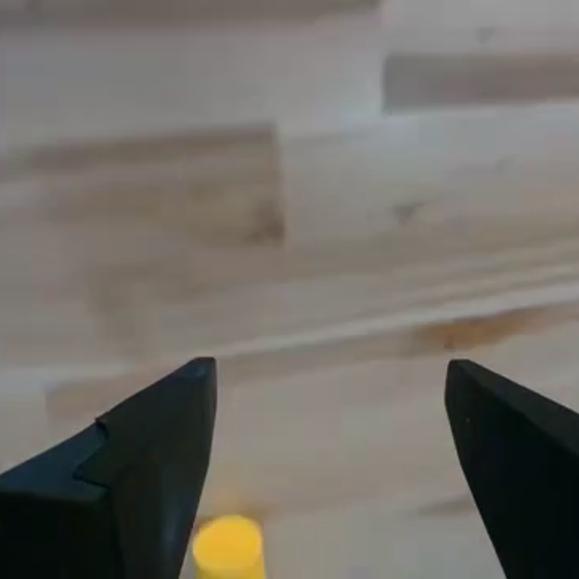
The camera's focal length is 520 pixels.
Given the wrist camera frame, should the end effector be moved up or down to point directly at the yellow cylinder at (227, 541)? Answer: Down.
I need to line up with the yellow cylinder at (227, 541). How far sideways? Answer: 3.9cm to the left.
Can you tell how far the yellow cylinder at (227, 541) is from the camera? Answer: 22.5cm.
